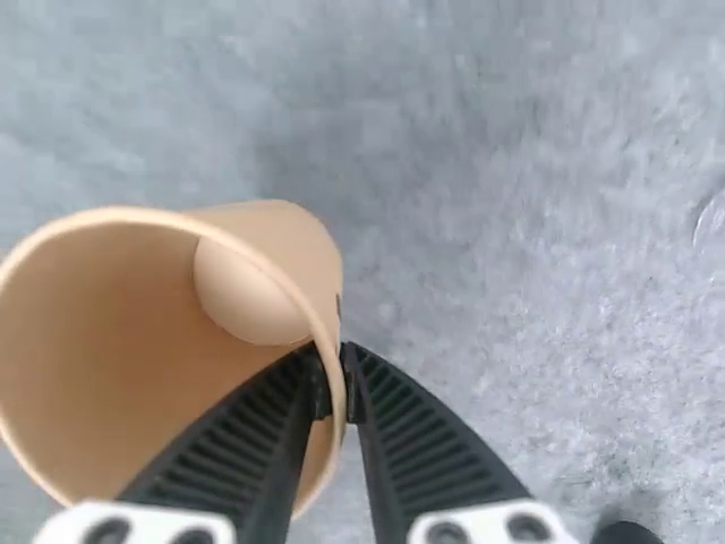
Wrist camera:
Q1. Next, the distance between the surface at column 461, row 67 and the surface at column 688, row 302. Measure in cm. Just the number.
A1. 17.6

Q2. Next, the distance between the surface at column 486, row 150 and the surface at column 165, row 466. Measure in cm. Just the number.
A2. 21.2

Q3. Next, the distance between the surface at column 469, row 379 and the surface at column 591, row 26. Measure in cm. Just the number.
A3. 18.8

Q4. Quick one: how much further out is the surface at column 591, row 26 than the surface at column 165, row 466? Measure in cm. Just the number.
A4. 17.0

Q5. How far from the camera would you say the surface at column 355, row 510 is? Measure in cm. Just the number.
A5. 26.0

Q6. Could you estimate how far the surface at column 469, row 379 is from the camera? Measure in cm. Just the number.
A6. 26.4

